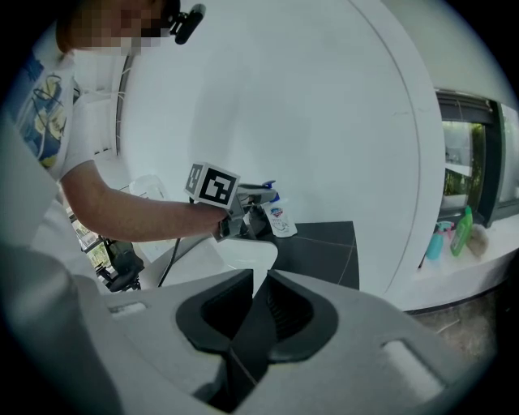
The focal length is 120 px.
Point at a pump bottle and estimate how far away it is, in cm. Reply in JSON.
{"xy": [279, 219], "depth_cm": 34.2}
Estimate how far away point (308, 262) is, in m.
0.249
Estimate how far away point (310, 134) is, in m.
0.284
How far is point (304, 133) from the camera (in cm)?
29.0
